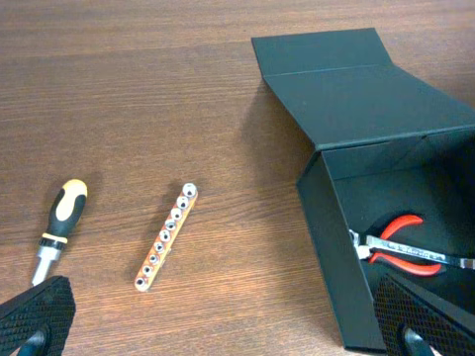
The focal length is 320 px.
[request] In gripper-forward terms, how far away is the pliers located at (374,243) from the tips? Roughly is fine.
[reply] Around 21 cm to go.
[request] is the pliers located at (374,243) on the gripper's right side
[reply] yes
